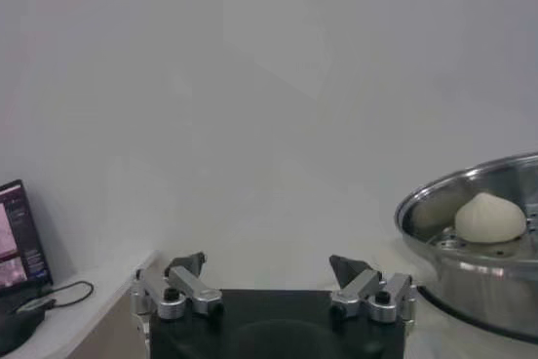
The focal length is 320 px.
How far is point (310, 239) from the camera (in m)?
0.710
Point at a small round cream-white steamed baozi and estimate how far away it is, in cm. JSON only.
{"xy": [491, 220], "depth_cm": 39.7}
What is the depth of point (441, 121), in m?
0.637
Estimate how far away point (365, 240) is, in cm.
69.8
